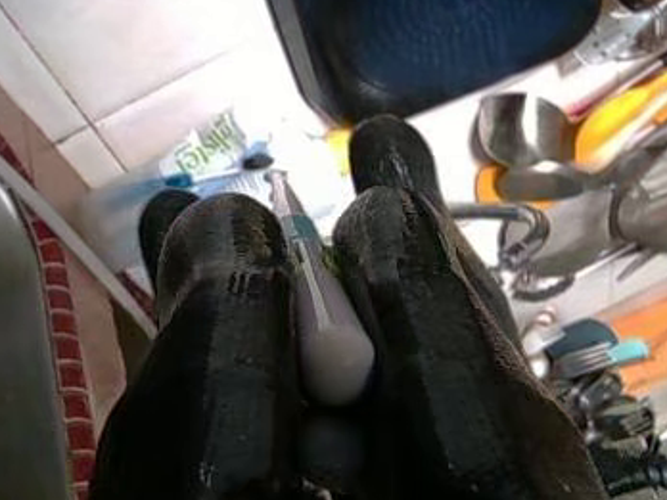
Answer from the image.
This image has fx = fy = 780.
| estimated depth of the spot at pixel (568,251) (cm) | 94.9 |
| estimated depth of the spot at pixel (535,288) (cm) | 99.1 |
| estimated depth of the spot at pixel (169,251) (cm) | 8.6 |
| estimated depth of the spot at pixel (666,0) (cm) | 65.2 |
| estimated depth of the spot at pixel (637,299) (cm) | 115.5 |
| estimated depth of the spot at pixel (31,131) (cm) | 54.8 |
